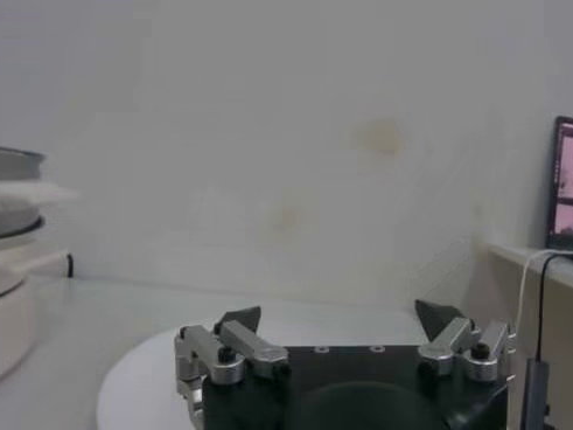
(1) I need the actual distance from the spot at pixel x=25, y=309 to the spot at pixel x=47, y=50, not the on-screen one. (Unit: inches) Roughly is fine.
Solution: ~18 inches
(2) How far is it from the spot at pixel x=111, y=269 over to the spot at pixel x=48, y=82 in inches? Roughly is fine.
Solution: Around 13 inches, point to point.
(3) What's the camera's distance to the spot at pixel x=48, y=82 in inches? Roughly is fine.
Solution: Depth: 27 inches.
(4) What's the as-the-crow-flies distance from the spot at pixel x=271, y=249 to the spot at pixel x=522, y=127 in inches? Roughly is fine.
Solution: About 21 inches.
(5) farther from camera: the spot at pixel x=522, y=127 or the spot at pixel x=25, y=309?
Solution: I'd go with the spot at pixel x=522, y=127.
